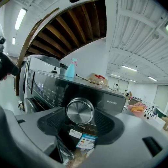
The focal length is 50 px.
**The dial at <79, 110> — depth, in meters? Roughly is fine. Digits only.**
0.09

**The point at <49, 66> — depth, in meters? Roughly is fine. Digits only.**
0.56

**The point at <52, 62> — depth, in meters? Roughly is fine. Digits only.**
0.60

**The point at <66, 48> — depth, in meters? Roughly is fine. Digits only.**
1.48

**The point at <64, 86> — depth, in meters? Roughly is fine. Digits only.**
0.11

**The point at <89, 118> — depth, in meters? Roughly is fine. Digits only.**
0.09

